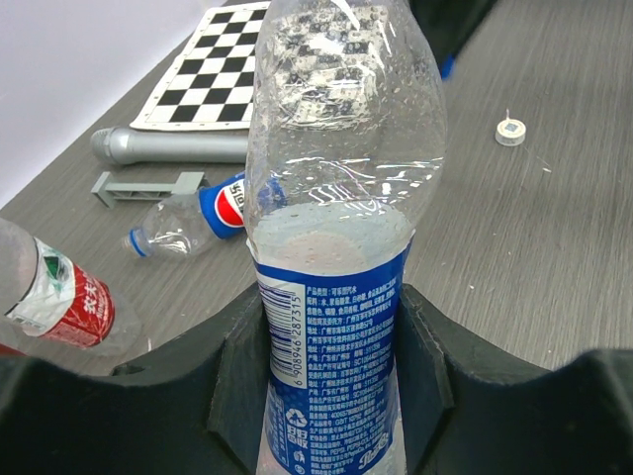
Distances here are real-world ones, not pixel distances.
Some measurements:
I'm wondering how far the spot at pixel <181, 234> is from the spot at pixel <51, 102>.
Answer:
about 0.351 metres
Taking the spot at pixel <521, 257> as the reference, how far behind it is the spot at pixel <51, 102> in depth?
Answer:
about 0.243 metres
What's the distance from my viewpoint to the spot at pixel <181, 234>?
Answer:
about 0.429 metres
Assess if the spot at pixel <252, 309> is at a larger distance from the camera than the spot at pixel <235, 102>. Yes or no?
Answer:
no
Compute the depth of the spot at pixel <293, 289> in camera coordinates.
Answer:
about 0.107 metres
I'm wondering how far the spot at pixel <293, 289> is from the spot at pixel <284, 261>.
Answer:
about 0.008 metres
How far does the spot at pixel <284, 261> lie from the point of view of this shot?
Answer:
about 0.105 metres
